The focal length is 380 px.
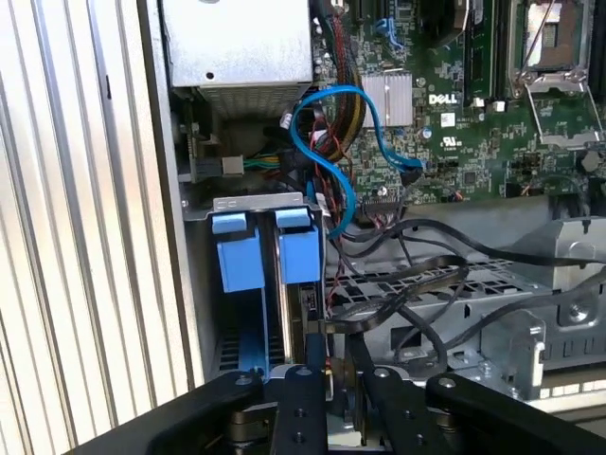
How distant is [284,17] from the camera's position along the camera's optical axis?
16.2 cm

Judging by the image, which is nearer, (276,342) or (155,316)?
(276,342)

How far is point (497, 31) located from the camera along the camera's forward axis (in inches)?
12.40

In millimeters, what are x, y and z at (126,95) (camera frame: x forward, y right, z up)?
(306, -145, 113)

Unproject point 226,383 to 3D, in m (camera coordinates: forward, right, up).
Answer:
(0.101, -0.020, -0.041)

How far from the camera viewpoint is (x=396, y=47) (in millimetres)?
308

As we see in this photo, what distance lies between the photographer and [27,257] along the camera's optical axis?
1.031ft

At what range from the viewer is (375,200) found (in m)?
0.34

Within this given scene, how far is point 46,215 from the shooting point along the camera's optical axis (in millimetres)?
311

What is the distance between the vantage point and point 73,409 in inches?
13.50

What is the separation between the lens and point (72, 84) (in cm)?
29.9

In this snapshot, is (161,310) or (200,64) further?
(161,310)

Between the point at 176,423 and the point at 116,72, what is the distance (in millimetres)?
305

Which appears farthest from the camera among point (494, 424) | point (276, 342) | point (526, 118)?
point (526, 118)

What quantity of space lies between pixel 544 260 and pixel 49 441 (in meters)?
0.46

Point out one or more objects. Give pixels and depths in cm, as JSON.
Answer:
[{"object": "disk", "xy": [301, 312], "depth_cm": 20.6}]

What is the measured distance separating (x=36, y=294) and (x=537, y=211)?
1.565ft

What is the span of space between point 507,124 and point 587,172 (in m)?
0.10
